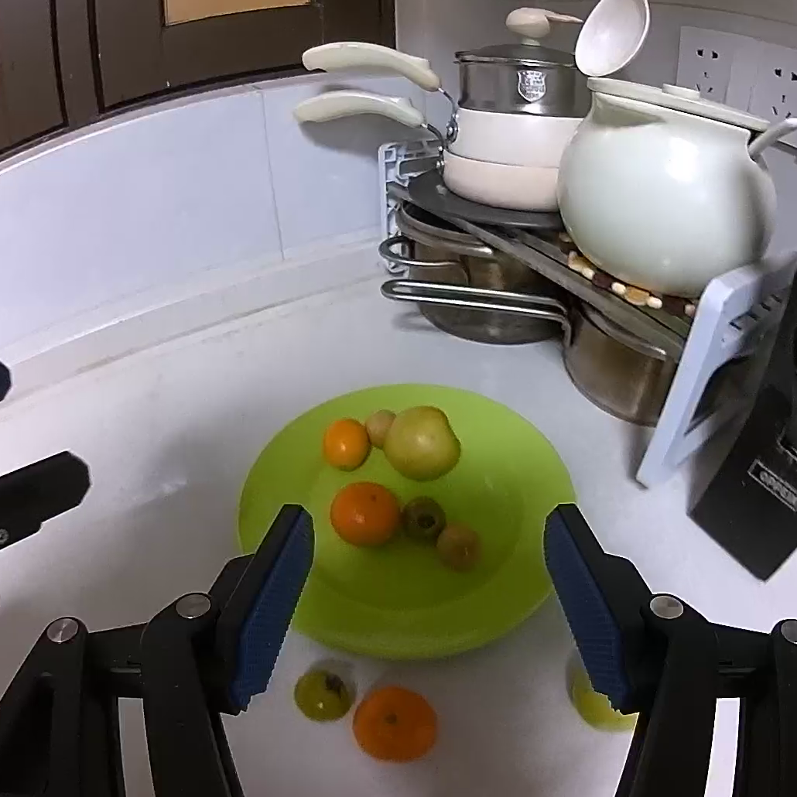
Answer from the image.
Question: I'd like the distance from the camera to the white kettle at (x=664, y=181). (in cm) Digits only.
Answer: 22.3

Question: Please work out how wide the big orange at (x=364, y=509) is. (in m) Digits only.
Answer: 0.041

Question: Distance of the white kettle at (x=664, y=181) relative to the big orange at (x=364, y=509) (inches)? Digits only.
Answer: 9.9

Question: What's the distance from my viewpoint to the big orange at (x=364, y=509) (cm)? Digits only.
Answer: 26.8

